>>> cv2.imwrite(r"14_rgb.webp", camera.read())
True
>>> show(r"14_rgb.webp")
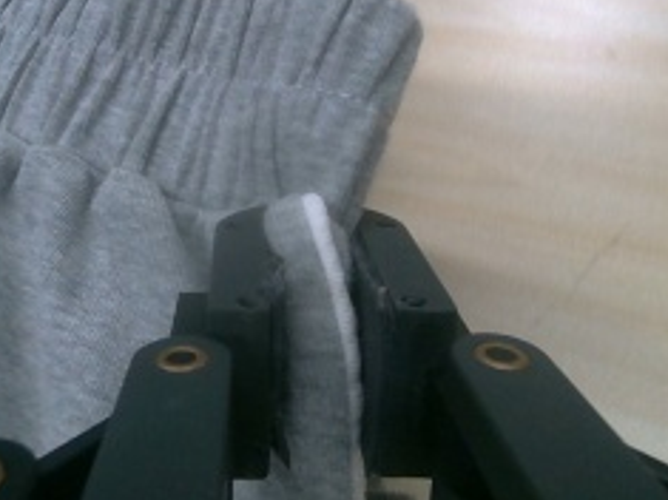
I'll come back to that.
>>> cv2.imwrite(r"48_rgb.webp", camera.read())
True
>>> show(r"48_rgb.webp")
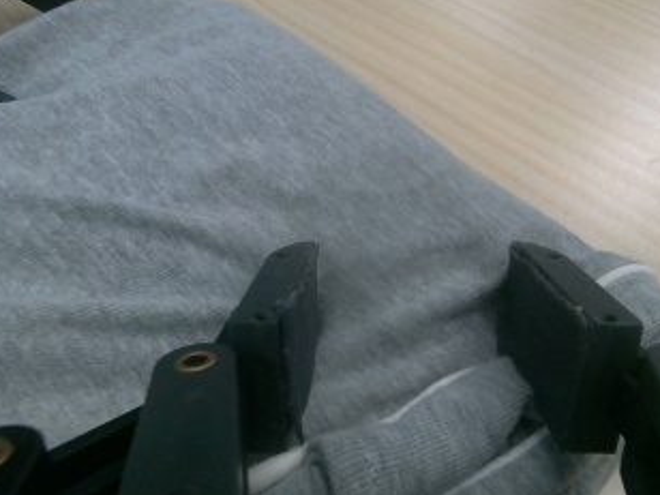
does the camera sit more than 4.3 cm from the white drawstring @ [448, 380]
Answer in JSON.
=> {"value": true}
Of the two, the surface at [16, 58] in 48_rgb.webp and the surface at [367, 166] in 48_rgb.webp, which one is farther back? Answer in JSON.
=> {"value": "surface at [16, 58] in 48_rgb.webp"}
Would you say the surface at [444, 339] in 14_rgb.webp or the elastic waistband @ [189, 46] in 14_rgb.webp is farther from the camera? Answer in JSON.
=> {"value": "elastic waistband @ [189, 46] in 14_rgb.webp"}
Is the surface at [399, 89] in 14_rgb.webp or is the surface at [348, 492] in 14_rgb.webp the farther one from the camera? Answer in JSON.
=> {"value": "surface at [399, 89] in 14_rgb.webp"}
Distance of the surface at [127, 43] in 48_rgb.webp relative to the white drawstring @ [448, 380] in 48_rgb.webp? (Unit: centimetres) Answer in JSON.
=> {"value_cm": 17}
